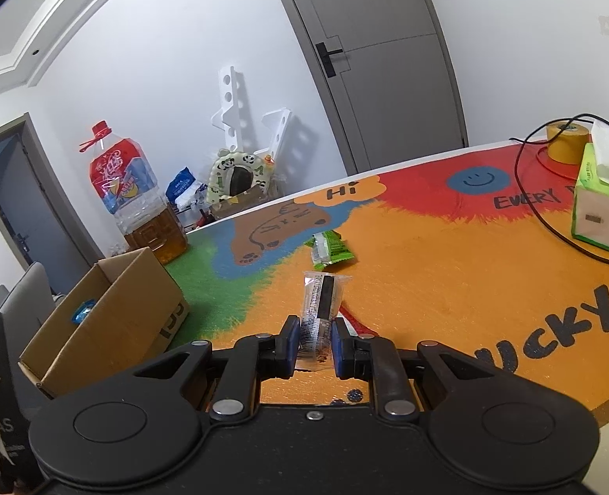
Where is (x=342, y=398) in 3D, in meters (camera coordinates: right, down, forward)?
(0.026, 0.107, 0.187)

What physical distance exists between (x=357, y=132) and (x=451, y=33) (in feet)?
2.963

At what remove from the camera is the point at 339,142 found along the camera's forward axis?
180.6 centimetres

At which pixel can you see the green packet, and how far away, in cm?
(330,249), 30.8 cm

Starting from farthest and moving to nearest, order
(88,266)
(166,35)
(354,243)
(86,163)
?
(88,266)
(86,163)
(166,35)
(354,243)

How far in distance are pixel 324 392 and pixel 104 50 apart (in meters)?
2.580

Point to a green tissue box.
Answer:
(597,206)

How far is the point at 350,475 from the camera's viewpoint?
0.038 m

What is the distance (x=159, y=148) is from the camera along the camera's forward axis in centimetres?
192.5

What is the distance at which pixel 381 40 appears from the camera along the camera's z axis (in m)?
1.401

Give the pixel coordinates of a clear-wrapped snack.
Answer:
(321,298)

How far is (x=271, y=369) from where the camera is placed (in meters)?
0.094

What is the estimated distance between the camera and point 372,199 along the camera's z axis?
416 millimetres

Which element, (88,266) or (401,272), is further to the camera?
(88,266)

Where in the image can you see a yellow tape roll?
[567, 141]

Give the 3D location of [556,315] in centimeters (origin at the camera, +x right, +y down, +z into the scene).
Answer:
(19.1, 5.1, 15.7)

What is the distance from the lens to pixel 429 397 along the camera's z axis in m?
0.072

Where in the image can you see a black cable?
(545, 223)

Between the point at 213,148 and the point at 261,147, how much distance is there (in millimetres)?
356

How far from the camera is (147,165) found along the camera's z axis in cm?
46.3

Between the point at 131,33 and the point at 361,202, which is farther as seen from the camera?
the point at 131,33

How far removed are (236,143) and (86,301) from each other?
5.200 feet
